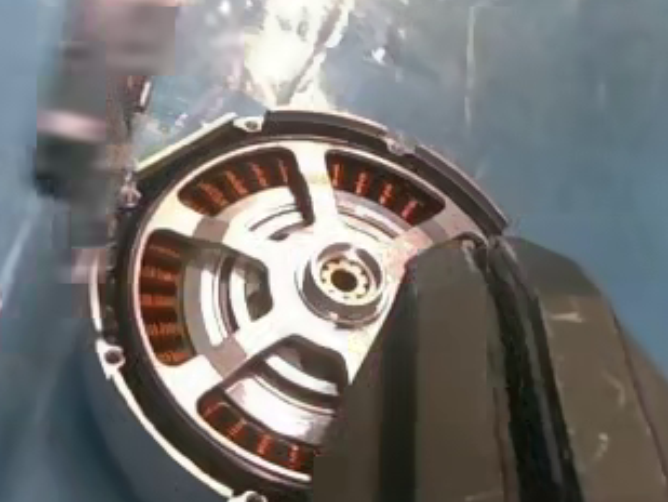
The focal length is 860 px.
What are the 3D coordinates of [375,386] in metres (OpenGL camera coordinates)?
(0.004, -0.011, -0.073)

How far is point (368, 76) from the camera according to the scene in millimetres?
264

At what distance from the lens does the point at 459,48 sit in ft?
0.939

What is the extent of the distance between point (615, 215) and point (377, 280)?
119 mm

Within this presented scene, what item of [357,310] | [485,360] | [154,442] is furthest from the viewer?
[357,310]

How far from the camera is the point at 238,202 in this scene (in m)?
0.177

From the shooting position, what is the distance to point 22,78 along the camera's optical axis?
0.221 meters

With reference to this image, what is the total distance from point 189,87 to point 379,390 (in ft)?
0.592

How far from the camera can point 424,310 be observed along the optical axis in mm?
77

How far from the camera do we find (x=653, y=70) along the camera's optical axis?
0.314 m

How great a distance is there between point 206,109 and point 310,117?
0.183 feet

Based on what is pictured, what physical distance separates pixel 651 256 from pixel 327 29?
0.407 feet

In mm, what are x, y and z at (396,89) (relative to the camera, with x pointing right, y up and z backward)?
(20, 51, -265)

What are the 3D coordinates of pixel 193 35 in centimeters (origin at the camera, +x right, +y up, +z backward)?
(-4.1, 6.3, -25.0)

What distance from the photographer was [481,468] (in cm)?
6.3

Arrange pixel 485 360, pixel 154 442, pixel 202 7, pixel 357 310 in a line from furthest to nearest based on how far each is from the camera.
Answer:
pixel 202 7 → pixel 357 310 → pixel 154 442 → pixel 485 360

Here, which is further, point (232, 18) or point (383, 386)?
point (232, 18)

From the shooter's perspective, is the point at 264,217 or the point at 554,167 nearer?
the point at 264,217

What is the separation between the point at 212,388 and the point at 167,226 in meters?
0.034

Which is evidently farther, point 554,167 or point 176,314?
point 554,167

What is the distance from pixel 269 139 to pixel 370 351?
112 millimetres

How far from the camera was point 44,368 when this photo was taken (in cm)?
18.0

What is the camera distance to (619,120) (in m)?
0.289
